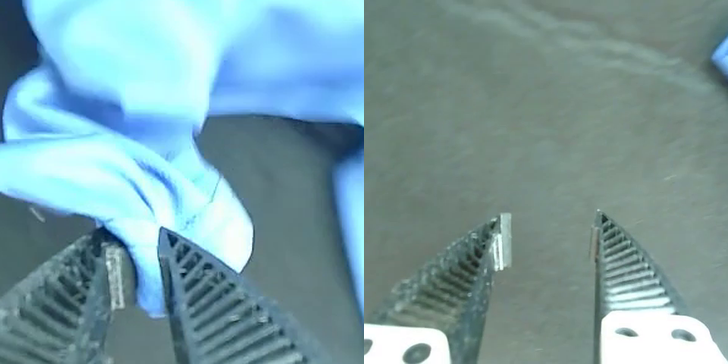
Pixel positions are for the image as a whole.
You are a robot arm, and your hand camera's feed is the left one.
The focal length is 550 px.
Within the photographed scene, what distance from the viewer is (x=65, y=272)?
0.381 feet

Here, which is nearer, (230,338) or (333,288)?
(230,338)

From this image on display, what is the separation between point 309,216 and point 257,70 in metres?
0.074

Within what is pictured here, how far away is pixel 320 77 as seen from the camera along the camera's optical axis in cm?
21.4

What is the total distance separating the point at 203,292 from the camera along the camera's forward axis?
11.0cm

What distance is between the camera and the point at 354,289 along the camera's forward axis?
25.3cm

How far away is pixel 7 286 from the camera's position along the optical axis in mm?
246

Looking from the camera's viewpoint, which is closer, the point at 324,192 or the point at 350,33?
the point at 350,33

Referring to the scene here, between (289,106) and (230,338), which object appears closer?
(230,338)

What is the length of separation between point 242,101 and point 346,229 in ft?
0.245

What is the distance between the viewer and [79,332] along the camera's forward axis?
0.328ft

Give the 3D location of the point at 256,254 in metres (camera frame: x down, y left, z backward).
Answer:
(0.032, -0.033, -0.248)

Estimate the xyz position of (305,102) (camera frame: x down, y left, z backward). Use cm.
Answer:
(-3.2, -5.0, -22.5)

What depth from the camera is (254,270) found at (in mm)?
250

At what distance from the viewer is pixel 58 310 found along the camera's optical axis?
4.09 inches

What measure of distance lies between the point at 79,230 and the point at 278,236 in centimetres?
8.8

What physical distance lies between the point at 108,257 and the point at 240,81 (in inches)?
4.33
